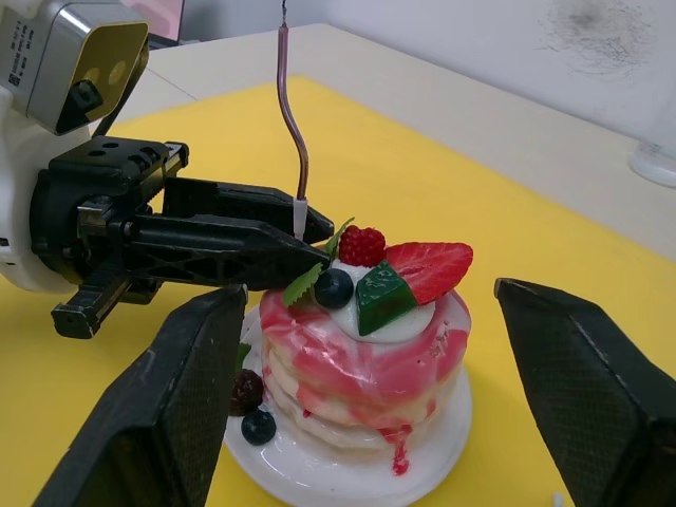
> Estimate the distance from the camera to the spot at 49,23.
114 mm
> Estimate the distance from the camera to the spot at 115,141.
163 mm
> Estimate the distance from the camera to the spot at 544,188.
399 mm
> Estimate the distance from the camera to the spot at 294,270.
154 mm
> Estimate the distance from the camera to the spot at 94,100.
134 mm
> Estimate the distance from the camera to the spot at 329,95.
473 mm
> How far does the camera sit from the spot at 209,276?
150 mm
